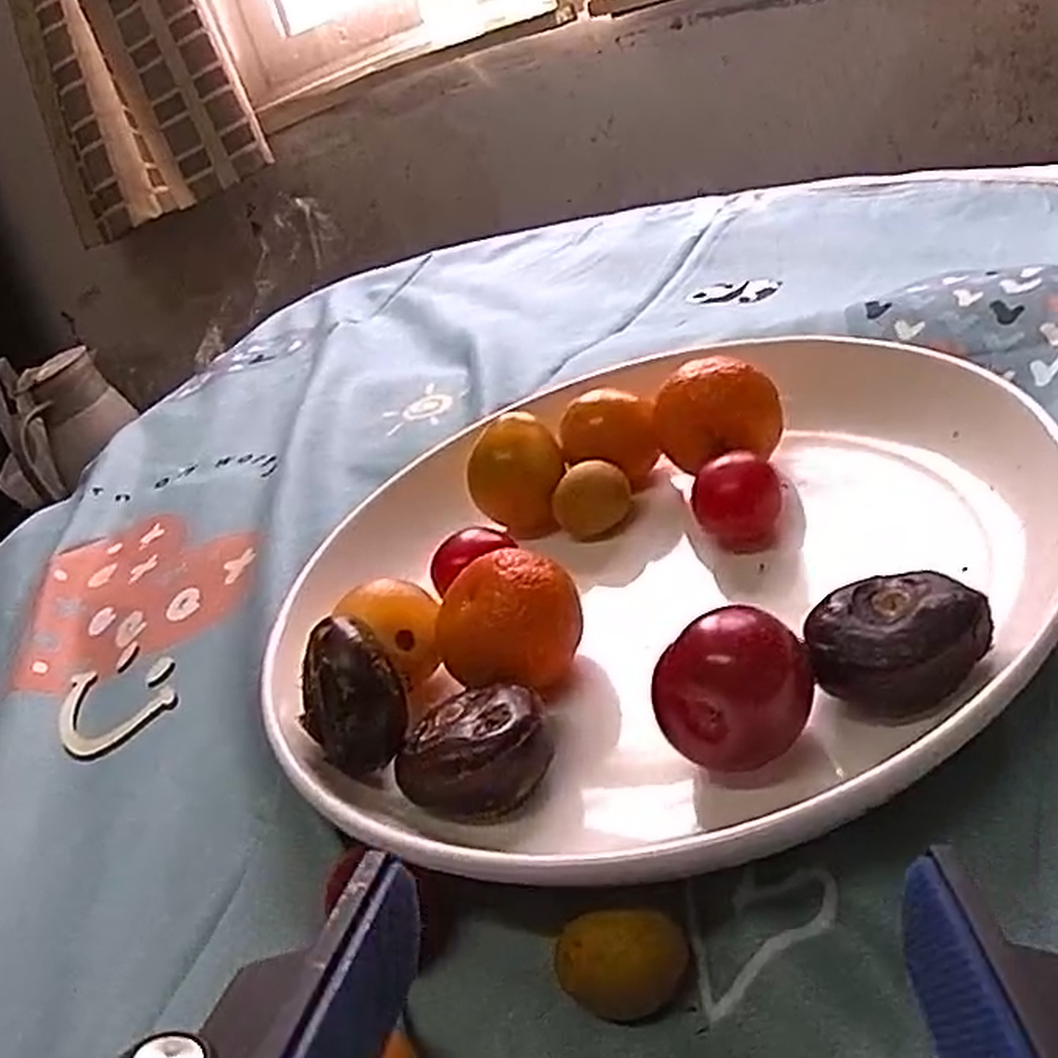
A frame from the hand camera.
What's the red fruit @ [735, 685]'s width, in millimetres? approx. 38 mm
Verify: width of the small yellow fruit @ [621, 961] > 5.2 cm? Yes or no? no
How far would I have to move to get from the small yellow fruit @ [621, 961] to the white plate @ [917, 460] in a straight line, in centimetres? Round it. approx. 21 cm
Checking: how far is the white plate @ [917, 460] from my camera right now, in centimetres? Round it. approx. 32 cm
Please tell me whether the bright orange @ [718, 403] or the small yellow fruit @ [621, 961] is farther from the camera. the bright orange
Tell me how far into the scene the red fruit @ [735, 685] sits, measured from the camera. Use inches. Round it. approx. 9 in
